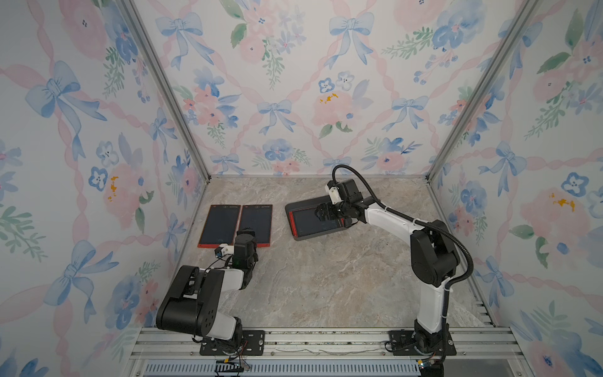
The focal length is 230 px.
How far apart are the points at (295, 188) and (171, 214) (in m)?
0.56
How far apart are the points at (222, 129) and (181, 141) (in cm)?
19.1
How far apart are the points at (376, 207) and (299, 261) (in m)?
0.41
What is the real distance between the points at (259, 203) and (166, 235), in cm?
40.2
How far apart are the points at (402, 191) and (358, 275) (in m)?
0.51
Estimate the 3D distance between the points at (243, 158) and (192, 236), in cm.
44.3
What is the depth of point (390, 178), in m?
1.23
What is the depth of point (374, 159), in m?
1.19
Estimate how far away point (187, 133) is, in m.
1.03
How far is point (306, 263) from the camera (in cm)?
93.2
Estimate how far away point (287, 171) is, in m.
1.24
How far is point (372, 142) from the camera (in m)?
1.11
